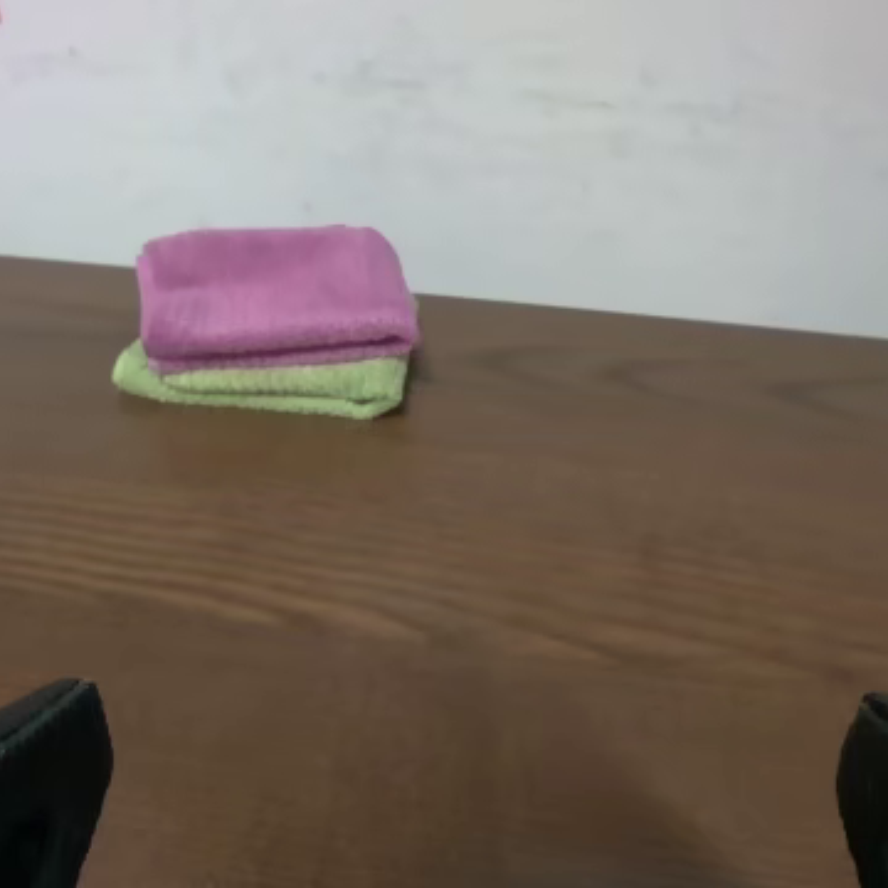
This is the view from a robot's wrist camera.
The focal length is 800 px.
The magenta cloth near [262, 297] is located 40.8 centimetres from the end effector's fingertips.
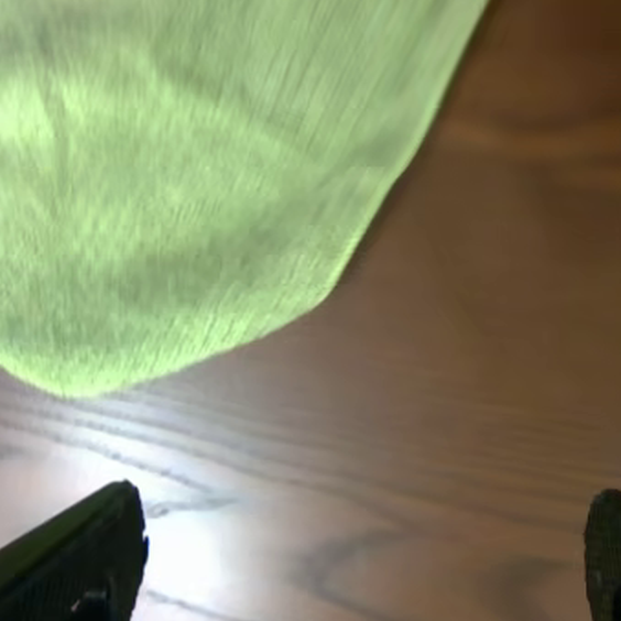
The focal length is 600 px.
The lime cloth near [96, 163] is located 23.3 centimetres from the end effector's fingertips.
